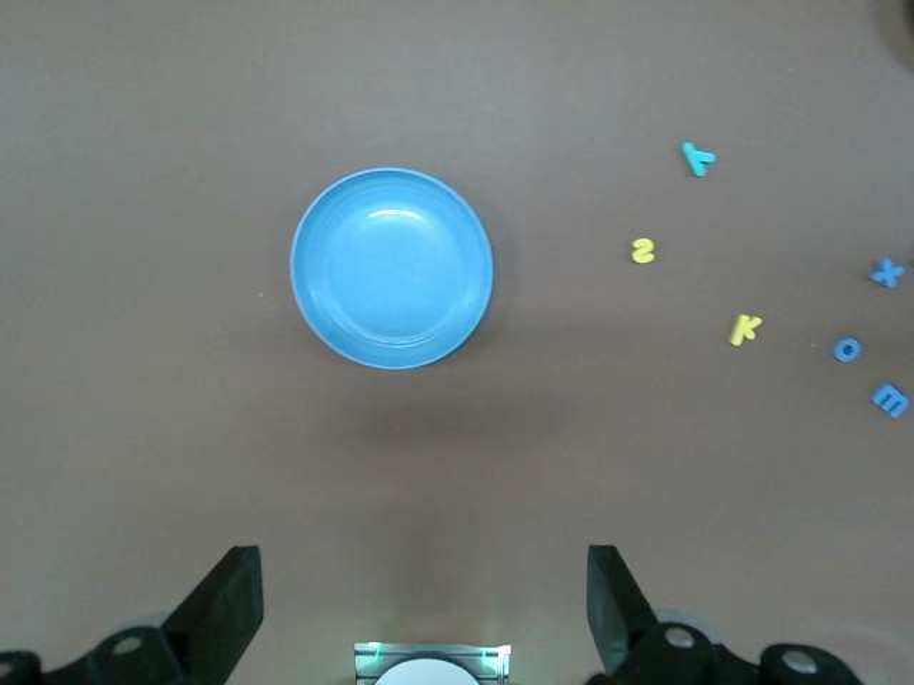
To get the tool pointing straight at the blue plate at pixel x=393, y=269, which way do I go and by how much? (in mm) left: 59 mm, then up: 108 mm
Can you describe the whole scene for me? A round blue plate sits on a plain grey-brown surface, with several small blue, teal and yellow letter-shaped pieces scattered to its right. The black fingers of a gripper reach in from the bottom corners, and part of a device with a white rounded top shows between them.
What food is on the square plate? The plate is round, and it's empty.
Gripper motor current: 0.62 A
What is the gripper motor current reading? 0.62 A
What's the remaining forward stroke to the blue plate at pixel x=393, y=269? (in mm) 405 mm
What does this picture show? It shows a gripper's view of an empty plate and some small colourful letter shapes on a plain grey-brown surface.
